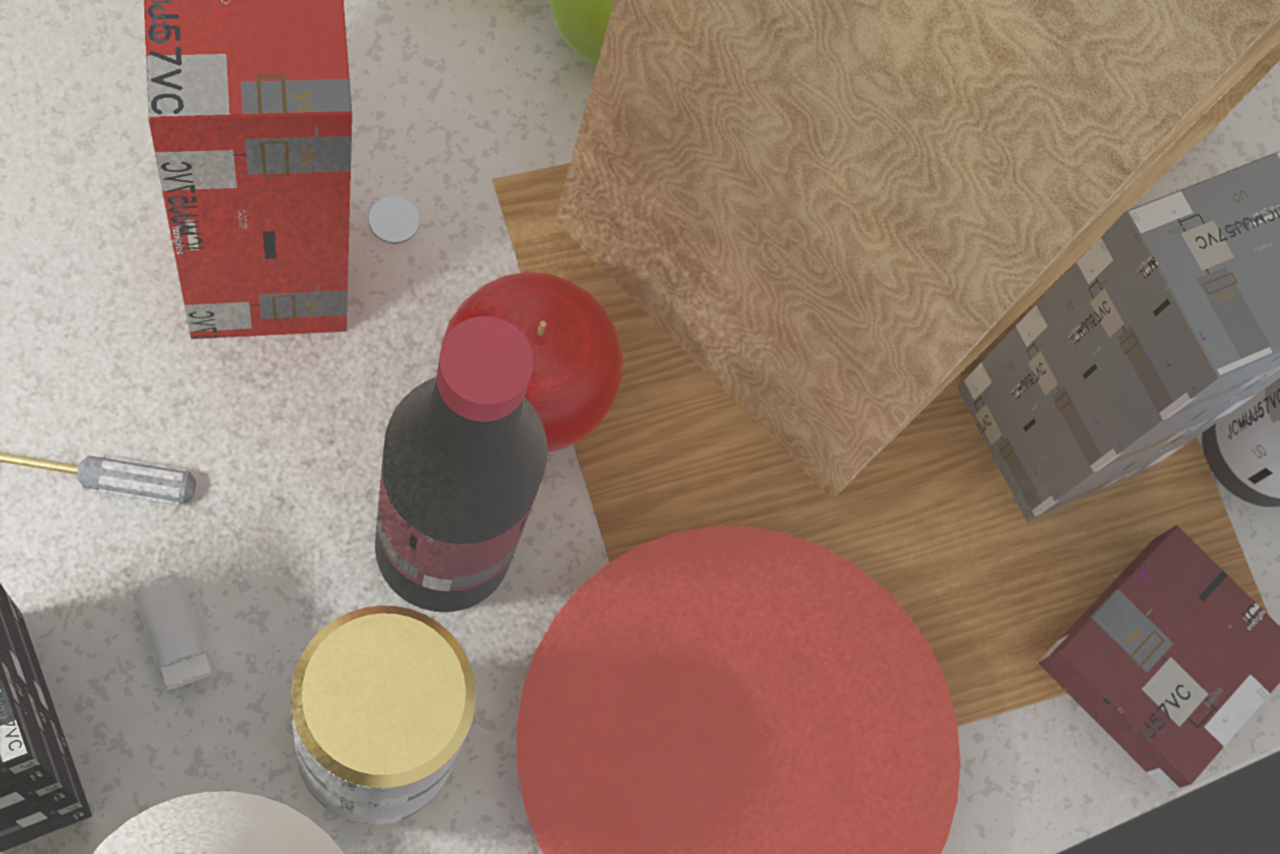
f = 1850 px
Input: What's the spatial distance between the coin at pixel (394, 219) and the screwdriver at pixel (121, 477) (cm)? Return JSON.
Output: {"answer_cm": 17.2}
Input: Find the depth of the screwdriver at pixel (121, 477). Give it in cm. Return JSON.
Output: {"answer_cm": 77.7}
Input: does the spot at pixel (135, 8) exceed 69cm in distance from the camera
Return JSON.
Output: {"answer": true}
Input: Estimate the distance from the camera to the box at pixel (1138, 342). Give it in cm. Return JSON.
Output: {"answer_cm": 70.7}
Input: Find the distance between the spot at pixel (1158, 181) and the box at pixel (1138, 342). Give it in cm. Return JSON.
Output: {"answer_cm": 24.0}
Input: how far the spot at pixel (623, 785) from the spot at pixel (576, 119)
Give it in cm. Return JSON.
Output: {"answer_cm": 31.6}
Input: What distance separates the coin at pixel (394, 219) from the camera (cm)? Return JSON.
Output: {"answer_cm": 84.8}
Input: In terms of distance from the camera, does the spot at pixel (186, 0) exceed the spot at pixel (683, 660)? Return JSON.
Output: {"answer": false}
